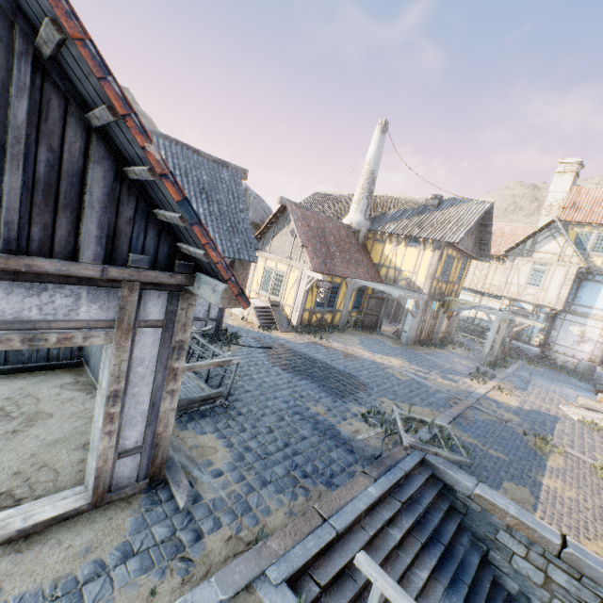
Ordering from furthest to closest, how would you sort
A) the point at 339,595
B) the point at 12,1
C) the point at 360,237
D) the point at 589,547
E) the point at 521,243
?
1. the point at 521,243
2. the point at 360,237
3. the point at 589,547
4. the point at 339,595
5. the point at 12,1

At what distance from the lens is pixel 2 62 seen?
211 cm

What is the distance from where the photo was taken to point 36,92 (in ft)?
7.43

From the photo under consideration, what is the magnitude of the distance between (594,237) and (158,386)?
27.1 metres

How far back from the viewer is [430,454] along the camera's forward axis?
6773 millimetres

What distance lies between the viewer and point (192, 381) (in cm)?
714

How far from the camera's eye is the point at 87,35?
1903 millimetres

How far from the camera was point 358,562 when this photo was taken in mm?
2725

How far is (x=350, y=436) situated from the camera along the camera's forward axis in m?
6.69

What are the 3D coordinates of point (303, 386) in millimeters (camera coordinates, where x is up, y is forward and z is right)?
(-2424, 8570, 67)

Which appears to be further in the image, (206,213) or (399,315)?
(399,315)

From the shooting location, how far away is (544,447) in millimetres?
8234

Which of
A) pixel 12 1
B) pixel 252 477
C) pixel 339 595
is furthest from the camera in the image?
pixel 252 477

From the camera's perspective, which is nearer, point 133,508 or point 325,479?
point 133,508

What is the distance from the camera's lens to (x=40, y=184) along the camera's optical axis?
2422mm

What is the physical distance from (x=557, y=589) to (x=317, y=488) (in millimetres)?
4518

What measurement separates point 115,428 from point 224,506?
1883mm

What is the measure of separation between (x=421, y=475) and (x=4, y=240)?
24.2ft

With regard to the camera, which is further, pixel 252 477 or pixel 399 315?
pixel 399 315

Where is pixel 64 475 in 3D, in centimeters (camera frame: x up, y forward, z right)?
(-237, 411, -323)

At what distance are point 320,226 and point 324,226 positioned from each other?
279 mm

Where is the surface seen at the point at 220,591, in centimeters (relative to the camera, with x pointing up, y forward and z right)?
(-306, 318, -85)

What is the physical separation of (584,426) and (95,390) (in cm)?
1550
